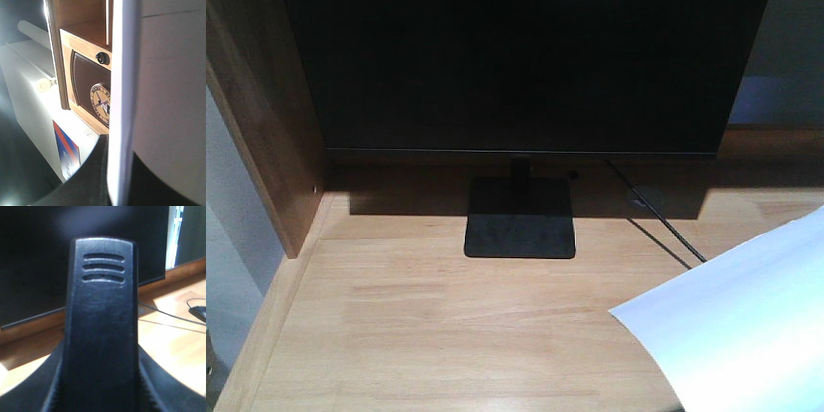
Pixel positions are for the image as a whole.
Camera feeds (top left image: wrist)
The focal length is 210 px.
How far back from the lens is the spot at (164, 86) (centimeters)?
Approximately 33.1 centimeters

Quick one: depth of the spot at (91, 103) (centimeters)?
Approximately 94.6 centimeters

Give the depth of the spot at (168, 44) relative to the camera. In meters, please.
Approximately 0.311 meters

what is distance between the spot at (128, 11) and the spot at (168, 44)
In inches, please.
Approximately 9.9 inches

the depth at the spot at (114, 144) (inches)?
Approximately 4.0 inches

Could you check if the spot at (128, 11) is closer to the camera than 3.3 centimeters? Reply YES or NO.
NO

